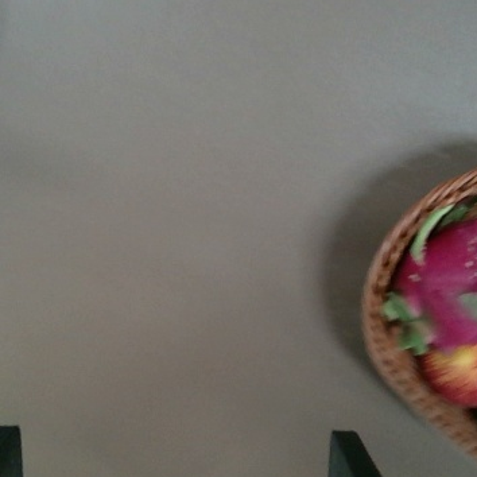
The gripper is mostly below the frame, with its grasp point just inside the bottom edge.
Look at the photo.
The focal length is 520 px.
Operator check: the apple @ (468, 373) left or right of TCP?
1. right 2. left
1
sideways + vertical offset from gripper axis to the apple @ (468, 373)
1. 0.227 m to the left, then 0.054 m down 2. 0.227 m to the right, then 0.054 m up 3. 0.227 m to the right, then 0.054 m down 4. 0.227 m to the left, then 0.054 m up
3
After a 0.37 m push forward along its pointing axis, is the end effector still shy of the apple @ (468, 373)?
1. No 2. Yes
1
